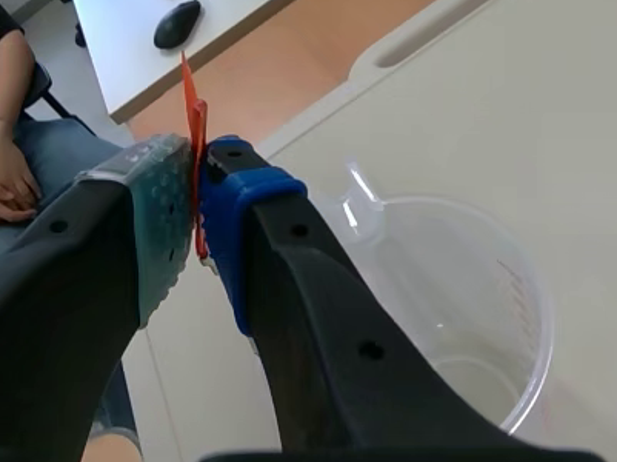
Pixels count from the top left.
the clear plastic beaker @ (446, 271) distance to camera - 27.8 cm.
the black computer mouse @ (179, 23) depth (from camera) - 92.7 cm.
